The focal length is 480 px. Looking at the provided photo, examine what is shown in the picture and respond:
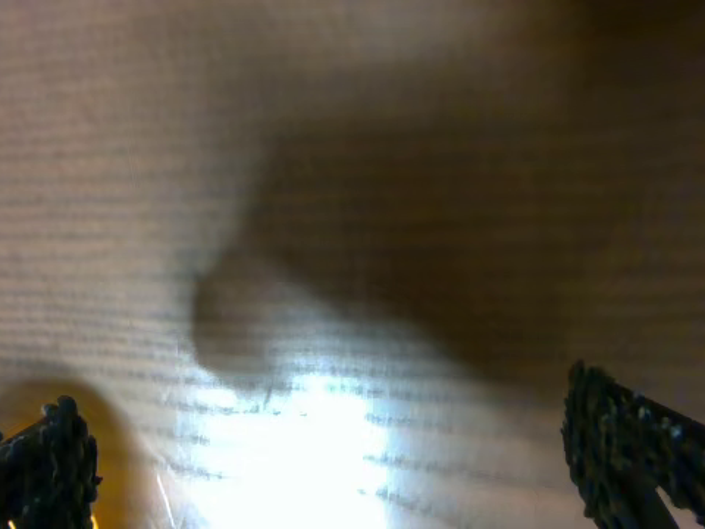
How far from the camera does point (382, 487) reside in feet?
0.408

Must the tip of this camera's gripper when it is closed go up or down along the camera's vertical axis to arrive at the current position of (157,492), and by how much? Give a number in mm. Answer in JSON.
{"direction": "down", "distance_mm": 31}

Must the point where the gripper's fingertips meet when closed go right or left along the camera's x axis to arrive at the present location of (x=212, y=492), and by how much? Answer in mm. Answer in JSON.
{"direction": "left", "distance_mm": 31}

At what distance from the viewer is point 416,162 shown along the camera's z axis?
11.3 cm

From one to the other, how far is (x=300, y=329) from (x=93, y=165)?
69 mm

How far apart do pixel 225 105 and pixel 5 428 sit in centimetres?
11.6

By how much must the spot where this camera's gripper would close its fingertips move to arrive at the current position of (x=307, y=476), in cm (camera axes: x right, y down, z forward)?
(-0.3, 2.2, 3.1)

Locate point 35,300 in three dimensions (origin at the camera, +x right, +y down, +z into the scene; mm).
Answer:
(-89, 10, 127)

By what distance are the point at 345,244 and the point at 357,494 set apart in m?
0.066

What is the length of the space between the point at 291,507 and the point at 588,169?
11.2 centimetres

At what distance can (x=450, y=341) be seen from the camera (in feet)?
0.386

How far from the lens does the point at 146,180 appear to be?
11.9cm

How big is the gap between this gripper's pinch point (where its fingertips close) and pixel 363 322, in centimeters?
3.3

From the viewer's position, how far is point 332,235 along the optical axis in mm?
117

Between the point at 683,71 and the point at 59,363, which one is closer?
the point at 683,71

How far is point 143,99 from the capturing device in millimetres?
116

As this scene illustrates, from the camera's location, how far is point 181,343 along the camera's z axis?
0.124 meters

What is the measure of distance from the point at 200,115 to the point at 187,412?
7.9cm

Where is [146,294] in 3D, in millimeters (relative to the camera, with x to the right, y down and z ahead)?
(-55, 8, 123)

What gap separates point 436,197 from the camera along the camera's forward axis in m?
0.113

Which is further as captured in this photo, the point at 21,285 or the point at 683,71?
the point at 21,285

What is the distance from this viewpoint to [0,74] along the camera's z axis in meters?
0.118

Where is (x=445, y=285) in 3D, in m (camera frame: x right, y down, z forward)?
(0.022, 0.005, 0.116)

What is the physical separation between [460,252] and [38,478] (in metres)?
0.094
